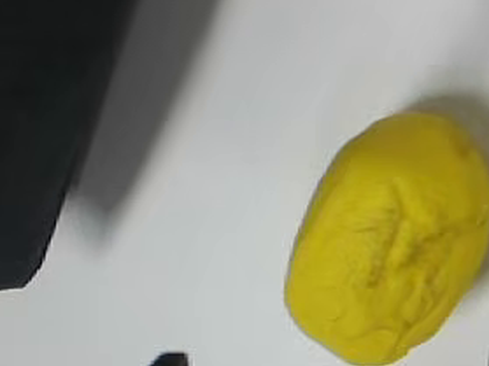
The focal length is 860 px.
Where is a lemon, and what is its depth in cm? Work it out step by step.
Pixel: (389, 239)
Endpoints: (331, 351), (459, 121)
Size in pixels = √((459 − 331)² + (351 − 121)²) = 263 px
Real size ≈ 6.4 cm
Depth = focal length × real size ÷ size in pixels = 860 × 6.4 ÷ 263 = 20.9 cm
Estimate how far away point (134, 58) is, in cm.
26.2
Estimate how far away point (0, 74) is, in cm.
19.4
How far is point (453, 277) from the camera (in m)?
0.201
